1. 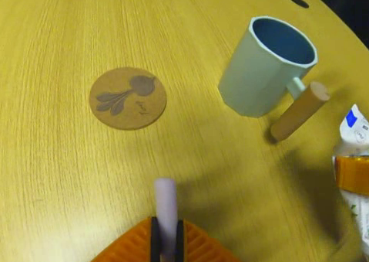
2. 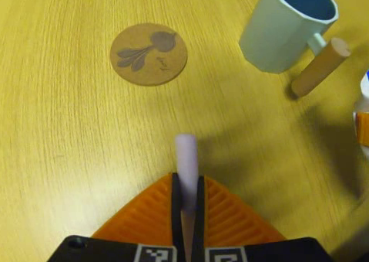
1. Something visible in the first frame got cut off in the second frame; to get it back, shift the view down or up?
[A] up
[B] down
[A]
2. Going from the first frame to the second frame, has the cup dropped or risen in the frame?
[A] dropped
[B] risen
[B]
